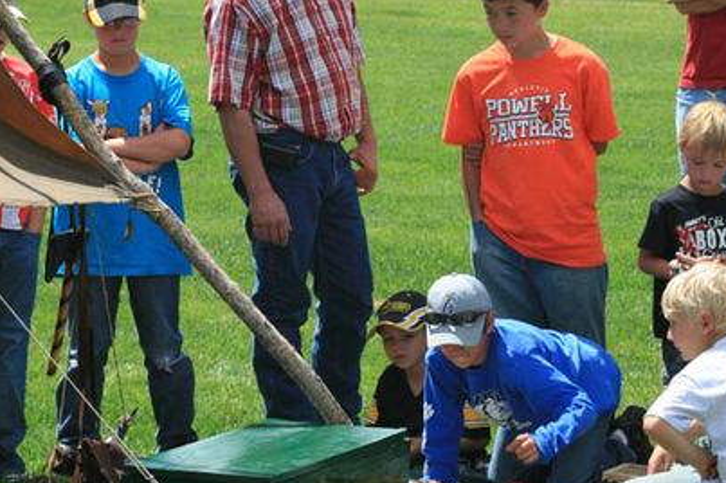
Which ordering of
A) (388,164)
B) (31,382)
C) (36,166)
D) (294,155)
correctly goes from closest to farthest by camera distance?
(36,166) → (294,155) → (31,382) → (388,164)

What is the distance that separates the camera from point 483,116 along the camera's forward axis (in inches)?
587

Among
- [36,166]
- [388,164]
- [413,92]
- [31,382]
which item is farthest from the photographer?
[413,92]

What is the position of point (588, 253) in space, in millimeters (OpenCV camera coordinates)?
(921, 48, 14617)

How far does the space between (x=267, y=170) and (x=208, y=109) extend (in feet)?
70.9

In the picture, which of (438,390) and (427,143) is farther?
(427,143)

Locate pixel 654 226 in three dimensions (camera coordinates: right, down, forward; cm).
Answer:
(119, -6, 1455)

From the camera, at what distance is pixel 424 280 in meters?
22.4

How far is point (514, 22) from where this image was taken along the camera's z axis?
14.8 m

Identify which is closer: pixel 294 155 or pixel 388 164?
pixel 294 155

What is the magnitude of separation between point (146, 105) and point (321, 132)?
2.68 feet

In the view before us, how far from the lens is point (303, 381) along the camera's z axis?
12879mm

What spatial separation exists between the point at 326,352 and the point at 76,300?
145cm

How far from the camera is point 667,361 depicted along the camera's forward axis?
14675 millimetres

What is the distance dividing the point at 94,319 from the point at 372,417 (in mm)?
1232

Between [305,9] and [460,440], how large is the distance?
74.7 inches

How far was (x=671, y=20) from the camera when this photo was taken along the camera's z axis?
49.7 meters

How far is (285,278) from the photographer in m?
14.5

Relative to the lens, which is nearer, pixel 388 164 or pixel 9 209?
pixel 9 209

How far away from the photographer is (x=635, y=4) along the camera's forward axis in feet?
177

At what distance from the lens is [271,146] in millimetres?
14461

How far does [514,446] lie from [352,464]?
147cm

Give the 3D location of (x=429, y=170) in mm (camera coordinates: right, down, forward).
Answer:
(572, -610, 30651)
